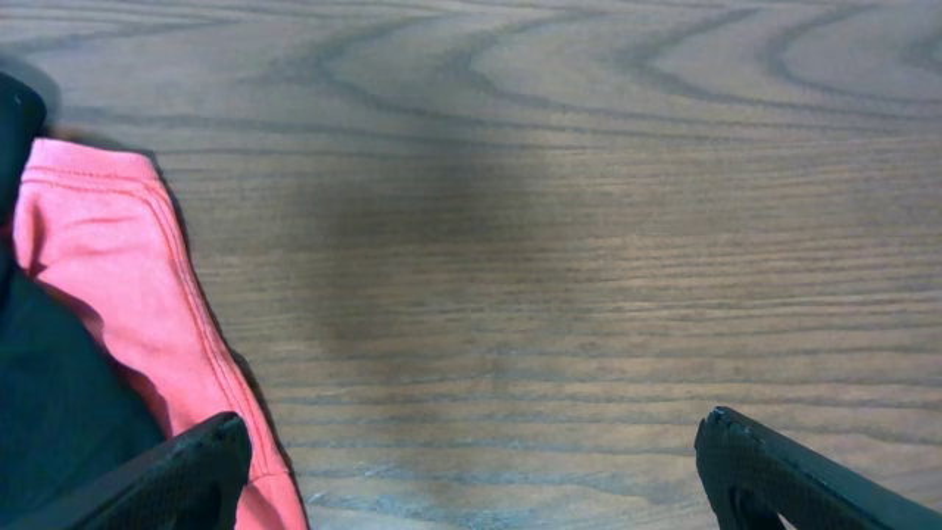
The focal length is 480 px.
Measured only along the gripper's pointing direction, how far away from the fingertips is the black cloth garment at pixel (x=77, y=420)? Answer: 8.0 cm
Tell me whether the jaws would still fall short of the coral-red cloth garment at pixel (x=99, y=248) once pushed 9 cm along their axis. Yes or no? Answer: yes
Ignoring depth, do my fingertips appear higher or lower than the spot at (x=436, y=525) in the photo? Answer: higher
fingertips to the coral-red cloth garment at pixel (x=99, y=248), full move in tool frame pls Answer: 18.0 cm to the left, then 2.0 cm down, then 13.7 cm forward
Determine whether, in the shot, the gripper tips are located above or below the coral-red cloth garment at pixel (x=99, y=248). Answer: below
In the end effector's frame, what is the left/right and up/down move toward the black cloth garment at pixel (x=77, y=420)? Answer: 16.8 cm to the left, then 7.4 cm down
